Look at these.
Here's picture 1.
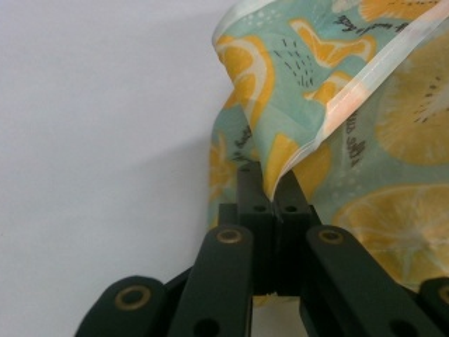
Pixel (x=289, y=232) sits 0.078 metres from the camera.
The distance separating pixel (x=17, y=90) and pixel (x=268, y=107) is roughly 0.145 metres.
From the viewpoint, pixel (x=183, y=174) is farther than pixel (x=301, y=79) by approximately 0.082 metres.
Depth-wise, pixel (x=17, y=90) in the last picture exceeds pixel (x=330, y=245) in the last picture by 0.095 metres.
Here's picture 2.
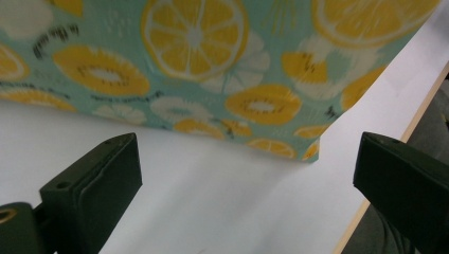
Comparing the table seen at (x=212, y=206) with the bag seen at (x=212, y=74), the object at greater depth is the table.
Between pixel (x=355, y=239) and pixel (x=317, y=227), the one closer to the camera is pixel (x=317, y=227).
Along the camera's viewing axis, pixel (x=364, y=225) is 0.367 metres out.
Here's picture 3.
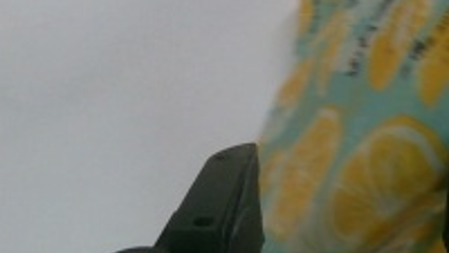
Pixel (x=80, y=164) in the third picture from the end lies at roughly 0.160 metres from the camera.
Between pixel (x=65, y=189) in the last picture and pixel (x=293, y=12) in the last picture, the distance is 0.220 metres.
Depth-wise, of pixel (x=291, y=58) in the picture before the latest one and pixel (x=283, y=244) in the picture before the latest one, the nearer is pixel (x=291, y=58) in the picture before the latest one.
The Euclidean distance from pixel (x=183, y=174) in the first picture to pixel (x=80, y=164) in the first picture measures 0.053 metres.
